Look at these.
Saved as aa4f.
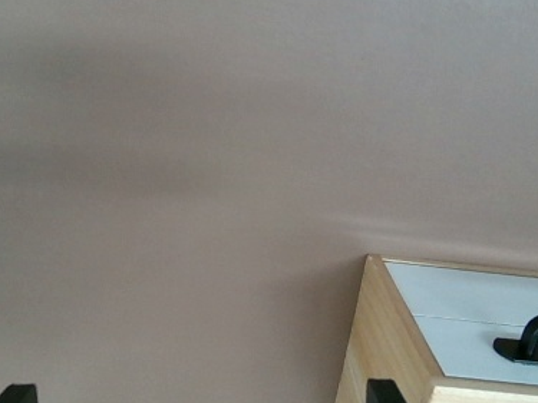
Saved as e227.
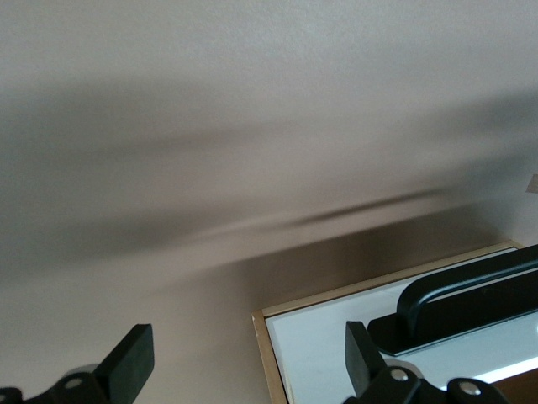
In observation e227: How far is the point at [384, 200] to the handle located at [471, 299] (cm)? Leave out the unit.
14.4
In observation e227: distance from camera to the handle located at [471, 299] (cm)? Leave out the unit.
22.8
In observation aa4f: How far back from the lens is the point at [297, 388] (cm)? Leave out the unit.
63.1
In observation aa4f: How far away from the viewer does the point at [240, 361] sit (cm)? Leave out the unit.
61.4
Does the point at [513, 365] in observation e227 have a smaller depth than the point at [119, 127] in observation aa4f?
yes
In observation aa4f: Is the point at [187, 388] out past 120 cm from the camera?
no
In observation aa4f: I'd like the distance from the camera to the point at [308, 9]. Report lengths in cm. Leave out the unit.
48.8
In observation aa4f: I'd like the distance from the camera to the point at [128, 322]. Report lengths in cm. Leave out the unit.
58.9
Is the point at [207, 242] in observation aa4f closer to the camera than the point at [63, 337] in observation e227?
no
